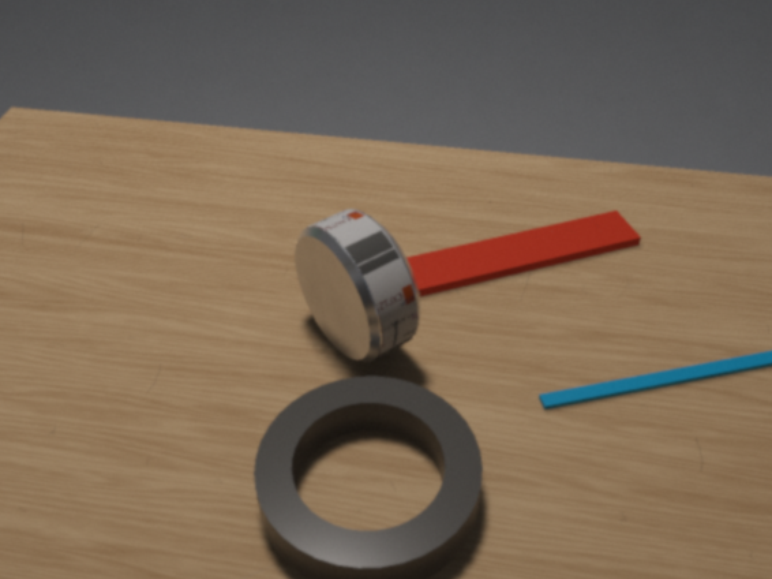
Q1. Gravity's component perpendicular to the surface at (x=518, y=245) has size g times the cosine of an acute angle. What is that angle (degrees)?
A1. 0

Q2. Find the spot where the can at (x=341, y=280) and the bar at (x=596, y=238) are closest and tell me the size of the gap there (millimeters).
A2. 7

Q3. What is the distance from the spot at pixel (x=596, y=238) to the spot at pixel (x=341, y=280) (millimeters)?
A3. 207

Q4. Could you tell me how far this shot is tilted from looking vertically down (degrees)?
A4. 47

